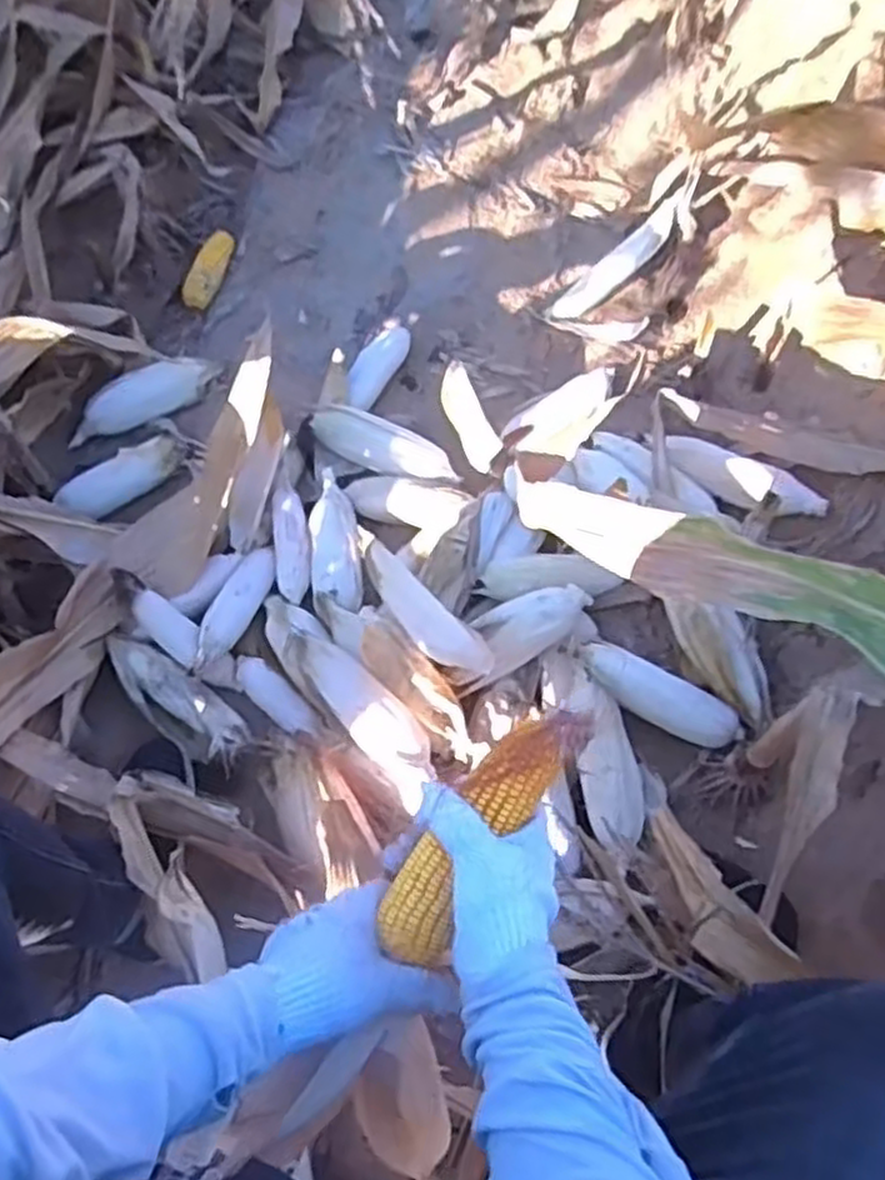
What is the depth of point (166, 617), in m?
1.004
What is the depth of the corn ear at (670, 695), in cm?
94.4
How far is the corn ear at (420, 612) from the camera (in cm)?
90.0
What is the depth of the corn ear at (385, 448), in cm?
113.9
